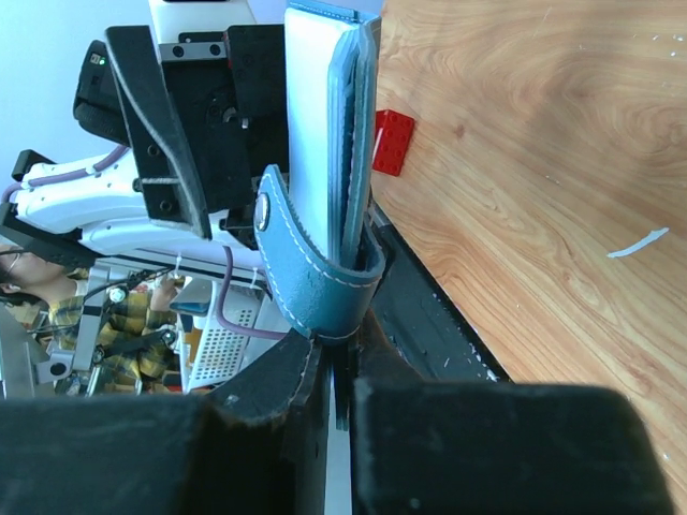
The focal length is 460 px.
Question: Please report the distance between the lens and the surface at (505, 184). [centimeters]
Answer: 33.4

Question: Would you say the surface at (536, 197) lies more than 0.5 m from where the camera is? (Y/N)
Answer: N.

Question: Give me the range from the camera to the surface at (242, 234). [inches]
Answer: 19.1

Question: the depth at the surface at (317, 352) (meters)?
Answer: 0.099

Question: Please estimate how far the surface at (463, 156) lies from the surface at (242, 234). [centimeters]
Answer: 23.7

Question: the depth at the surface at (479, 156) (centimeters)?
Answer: 36.9

